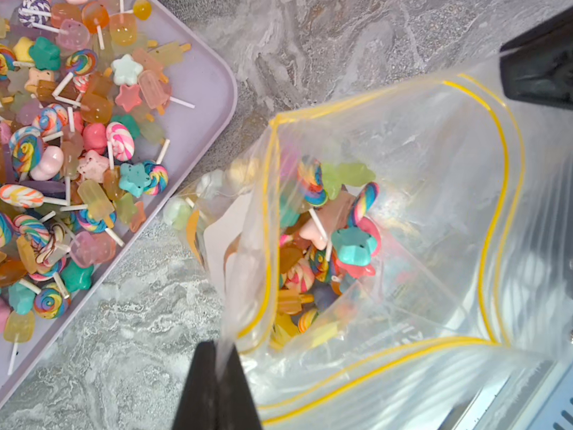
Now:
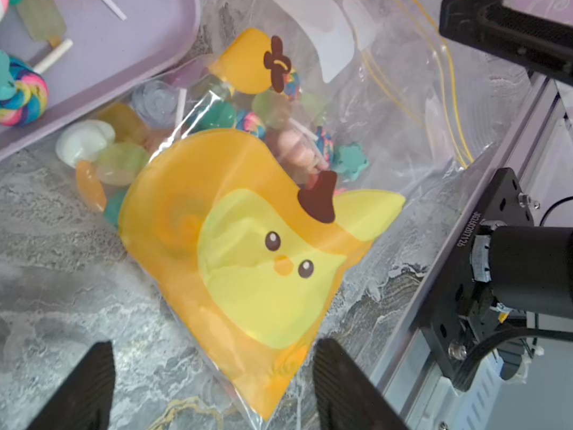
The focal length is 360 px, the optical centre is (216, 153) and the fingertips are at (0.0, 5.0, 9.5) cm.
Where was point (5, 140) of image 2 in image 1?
[155, 202]
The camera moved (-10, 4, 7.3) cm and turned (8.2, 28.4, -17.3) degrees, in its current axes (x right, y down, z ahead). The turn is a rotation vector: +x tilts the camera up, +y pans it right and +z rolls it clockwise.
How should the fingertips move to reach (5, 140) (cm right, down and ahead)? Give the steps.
Match in image 1: (155, 202)
Lens distortion: small
With the camera's turn undone = (155, 202) rotated by (-8.2, -28.4, 17.3) degrees = (-95, 217)
Disparity in x = -95 − 5 = -100 px
Pixels from centre = -95 − 216 = -311 px
Depth = (focal length × move right − pixels from centre × move ahead) ÷ disparity = (360 × (-10) − (-311) × 7.3) ÷ (-100) = (-3600 − (-2270.3)) ÷ (-100) = -1329.7 ÷ (-100) = 13.3 cm
Right of the camera = (x − centre x) × depth ÷ focal length = (5 − 216) × 13.3 ÷ 360 = -7.8 cm
Down from the camera = (y − centre y) × depth ÷ focal length = (140 − 153) × 13.3 ÷ 360 = -0.5 cm
Offset = (right, down, depth) − fingertips = (-7.8, -0.5, 13.3) − (0.0, 5.0, 9.5) = (-7.8, -5.5, 3.8) cm
Between the fingers? no
